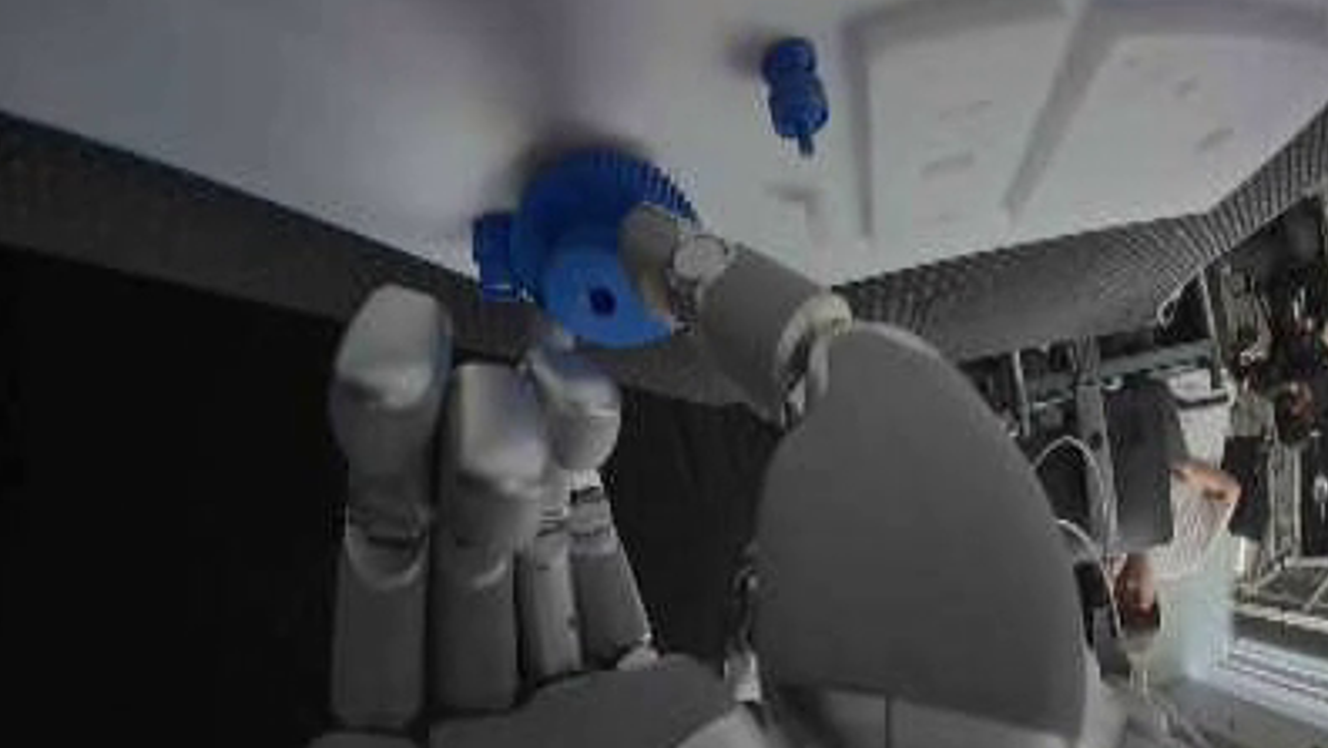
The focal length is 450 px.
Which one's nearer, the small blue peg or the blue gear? Looks like the small blue peg.
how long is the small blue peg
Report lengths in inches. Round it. Estimated 1 inch.
